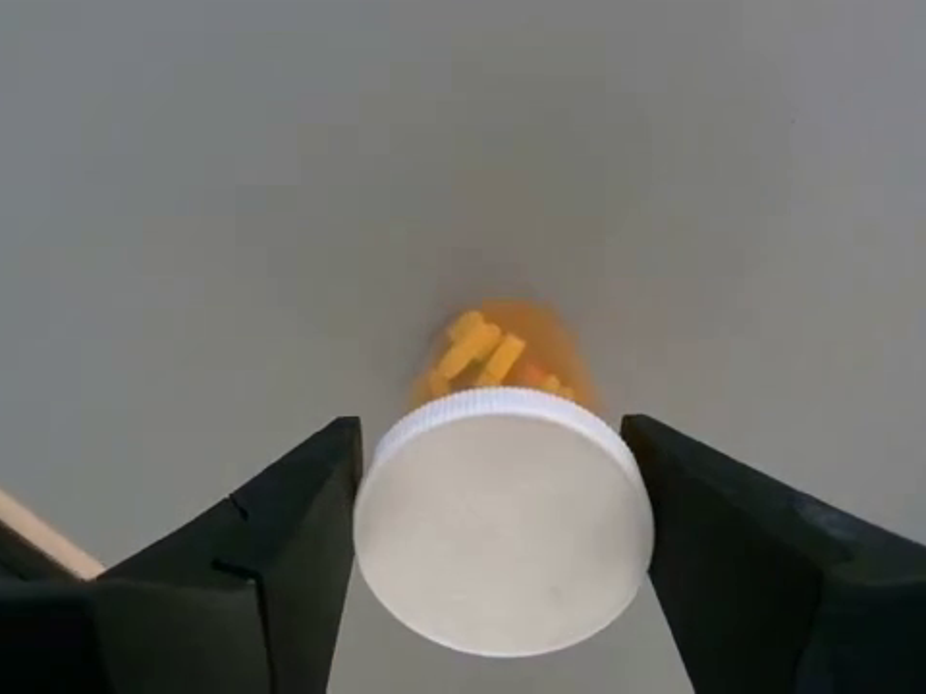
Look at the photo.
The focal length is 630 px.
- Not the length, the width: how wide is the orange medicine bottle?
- about 1.6 in
